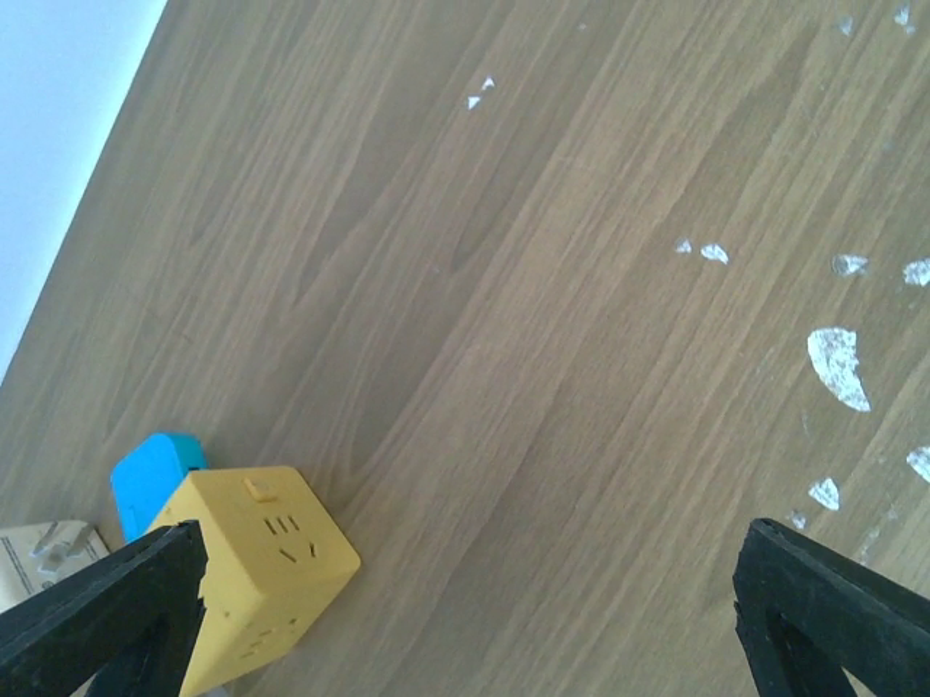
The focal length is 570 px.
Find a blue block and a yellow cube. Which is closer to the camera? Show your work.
Blue block: at (153, 471), depth ≈ 28.4 cm
Yellow cube: at (269, 558), depth ≈ 20.6 cm
Compare the depths: 20.6 < 28.4
Closer to the camera: yellow cube
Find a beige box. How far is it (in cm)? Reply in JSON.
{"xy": [37, 552], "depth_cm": 28.6}
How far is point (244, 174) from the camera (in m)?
0.309
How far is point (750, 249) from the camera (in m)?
0.191
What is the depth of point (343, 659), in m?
0.239
